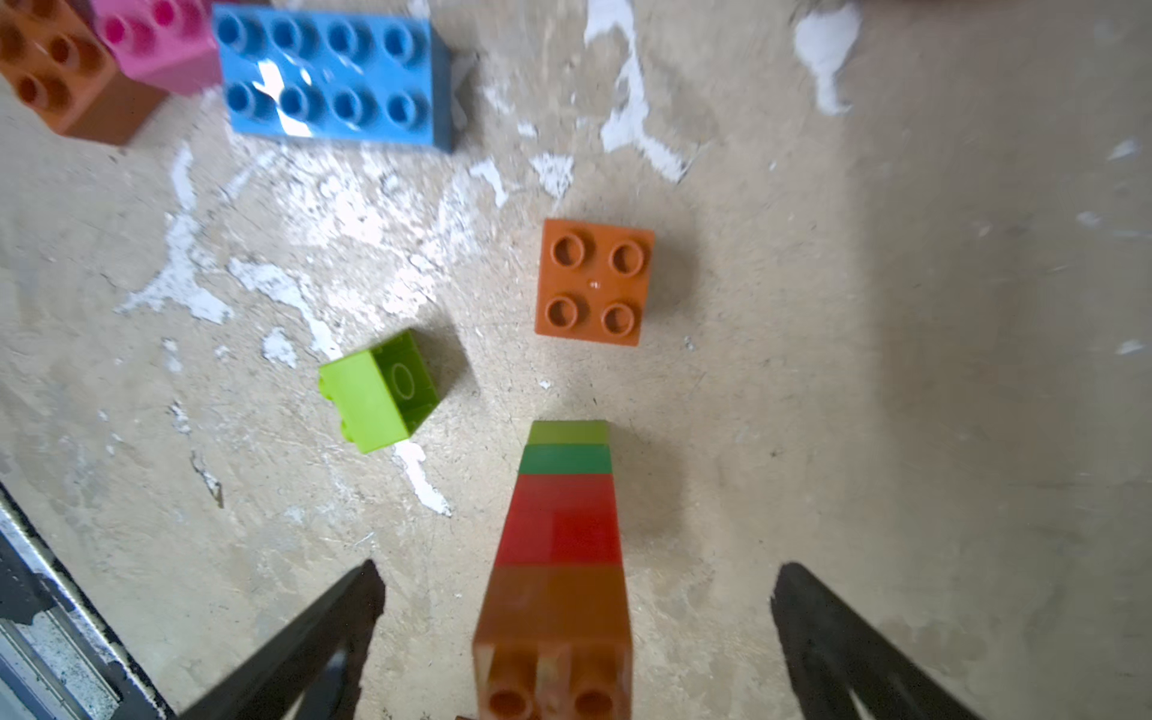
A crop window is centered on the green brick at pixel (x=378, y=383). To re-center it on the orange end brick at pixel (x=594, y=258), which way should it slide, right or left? Right.
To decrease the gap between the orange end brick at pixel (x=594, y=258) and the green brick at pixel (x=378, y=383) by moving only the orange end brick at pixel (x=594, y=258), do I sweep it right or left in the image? Left.
